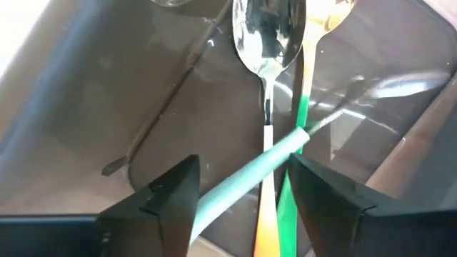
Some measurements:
Holding the green handle at x=287, y=213 in place, would the gripper need a rightward shift to come in line with it? True or false?
=> True
Image-space vertical direction needed to move the spoon at x=268, y=32 onto the pale teal handle at x=249, y=171: up or down?
=> Down
To be placed on the green handle at x=287, y=213, does the spoon at x=268, y=32 have to go down or up in the frame?
=> Down
